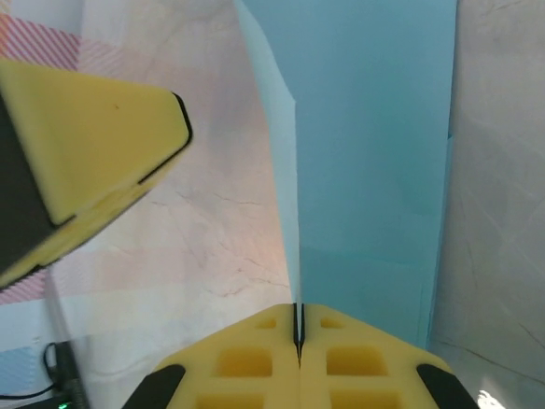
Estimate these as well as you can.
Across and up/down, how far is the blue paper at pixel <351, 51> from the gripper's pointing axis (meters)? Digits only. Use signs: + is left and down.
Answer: -0.02, -0.06
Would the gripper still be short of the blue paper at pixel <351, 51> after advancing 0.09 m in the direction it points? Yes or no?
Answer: no
